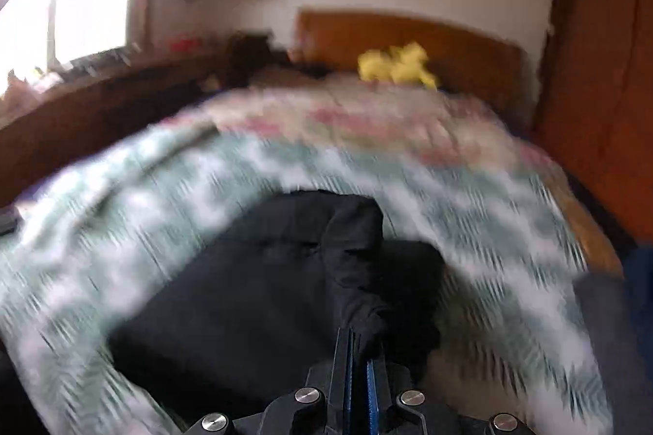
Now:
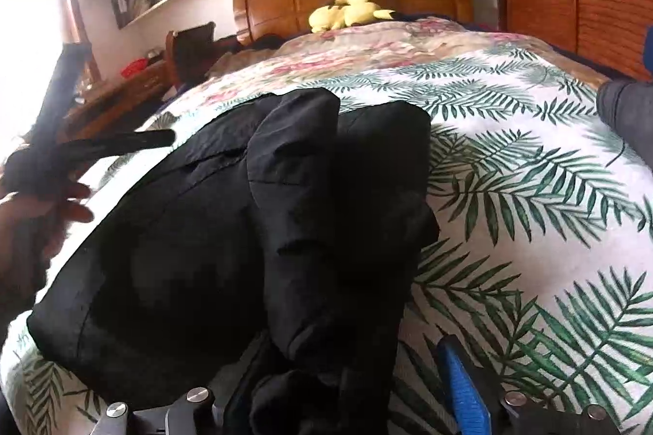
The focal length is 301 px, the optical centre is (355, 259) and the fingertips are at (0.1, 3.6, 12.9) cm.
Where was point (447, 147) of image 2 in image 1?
[452, 287]
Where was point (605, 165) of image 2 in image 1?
[558, 336]
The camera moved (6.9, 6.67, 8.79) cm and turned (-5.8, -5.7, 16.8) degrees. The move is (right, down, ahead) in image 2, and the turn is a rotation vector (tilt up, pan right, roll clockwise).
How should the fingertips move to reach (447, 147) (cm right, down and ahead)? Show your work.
Match in image 1: (452, 287)
Lens distortion: too large to triangulate
Depth ≈ 26.3 cm
Right of the camera ≈ 8.8 cm
Down from the camera ≈ -10.8 cm
From the fingertips = (right, down, depth) − fingertips = (8.8, -10.8, 26.3) − (0.1, 3.6, 12.9) = (8.7, -14.4, 13.4) cm
Is that point where the fingertips would close? no
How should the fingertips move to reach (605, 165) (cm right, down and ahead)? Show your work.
Match in image 1: (558, 336)
Lens distortion: too large to triangulate
Depth ≈ 18.0 cm
Right of the camera ≈ 21.3 cm
Down from the camera ≈ -8.0 cm
From the fingertips = (right, down, depth) − fingertips = (21.3, -8.0, 18.0) − (0.1, 3.6, 12.9) = (21.2, -11.6, 5.1) cm
Is that point where the fingertips would close? no
